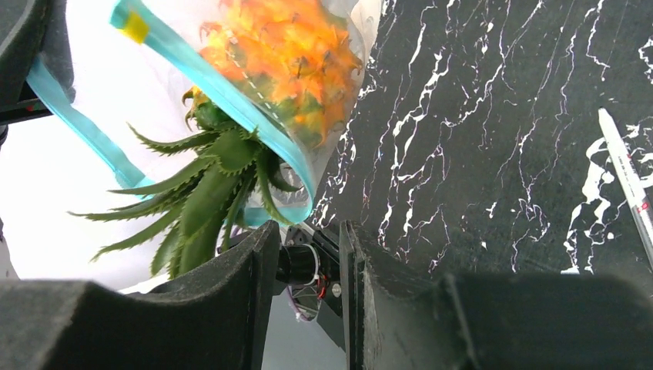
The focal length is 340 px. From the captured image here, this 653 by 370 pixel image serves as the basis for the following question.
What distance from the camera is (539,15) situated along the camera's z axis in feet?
0.971

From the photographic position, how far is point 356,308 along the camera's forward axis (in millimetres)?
101

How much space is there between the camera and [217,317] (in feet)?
0.214

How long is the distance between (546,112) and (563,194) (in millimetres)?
72

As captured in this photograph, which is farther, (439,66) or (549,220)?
(439,66)

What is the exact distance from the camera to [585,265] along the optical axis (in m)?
0.253

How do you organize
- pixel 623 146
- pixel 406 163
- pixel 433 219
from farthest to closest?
pixel 406 163 → pixel 433 219 → pixel 623 146

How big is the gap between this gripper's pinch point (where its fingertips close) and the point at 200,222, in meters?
0.060

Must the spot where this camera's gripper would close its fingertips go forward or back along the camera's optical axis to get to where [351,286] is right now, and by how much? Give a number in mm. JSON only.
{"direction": "back", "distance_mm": 32}

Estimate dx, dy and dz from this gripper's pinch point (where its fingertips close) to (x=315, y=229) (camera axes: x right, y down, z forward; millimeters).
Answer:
(-11, 50, 405)

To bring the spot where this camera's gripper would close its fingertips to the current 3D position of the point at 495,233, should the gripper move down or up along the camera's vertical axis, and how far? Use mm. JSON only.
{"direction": "down", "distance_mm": 25}

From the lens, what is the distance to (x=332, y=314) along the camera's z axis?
499 mm

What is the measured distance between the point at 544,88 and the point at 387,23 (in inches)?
9.58

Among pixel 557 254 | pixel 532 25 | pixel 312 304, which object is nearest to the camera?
pixel 557 254

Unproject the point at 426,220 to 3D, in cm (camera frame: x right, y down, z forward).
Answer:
(11.2, 3.7, 37.7)

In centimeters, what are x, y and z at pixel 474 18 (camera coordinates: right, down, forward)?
(15.6, -17.8, 34.8)

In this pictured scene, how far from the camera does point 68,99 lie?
0.657 feet

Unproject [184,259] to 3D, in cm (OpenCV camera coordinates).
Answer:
(-7.2, 3.6, 16.7)

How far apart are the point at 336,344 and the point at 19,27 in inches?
18.76

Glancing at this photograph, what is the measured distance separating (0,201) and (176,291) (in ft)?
2.301

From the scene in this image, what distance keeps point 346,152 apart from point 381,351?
1.473ft

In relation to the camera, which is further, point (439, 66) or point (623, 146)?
point (439, 66)

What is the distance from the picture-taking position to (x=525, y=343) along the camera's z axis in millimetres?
31

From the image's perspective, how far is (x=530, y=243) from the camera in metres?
0.287

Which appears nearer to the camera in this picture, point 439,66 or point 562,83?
point 562,83

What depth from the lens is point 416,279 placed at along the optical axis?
0.081 metres

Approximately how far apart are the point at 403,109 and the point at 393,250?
17.7 cm
